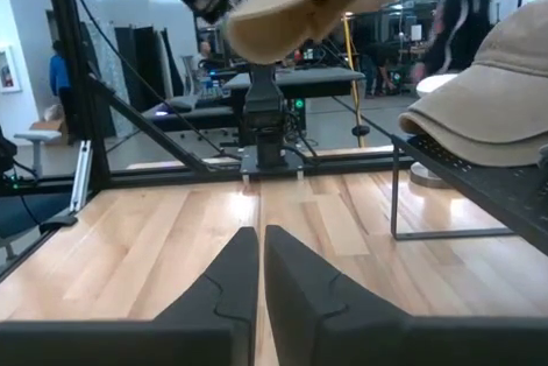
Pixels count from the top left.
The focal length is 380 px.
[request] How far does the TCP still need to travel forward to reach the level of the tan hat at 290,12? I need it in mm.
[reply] Looks like 218 mm.
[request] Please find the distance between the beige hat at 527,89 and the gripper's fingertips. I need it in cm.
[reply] About 34.1 cm.
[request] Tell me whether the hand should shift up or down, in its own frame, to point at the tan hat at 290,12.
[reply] Move the gripper up.
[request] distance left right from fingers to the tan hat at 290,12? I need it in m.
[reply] Around 0.038 m right.
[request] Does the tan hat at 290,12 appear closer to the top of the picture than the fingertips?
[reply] Yes.
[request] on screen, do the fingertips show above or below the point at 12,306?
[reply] In the image, the fingertips are above the point at 12,306.
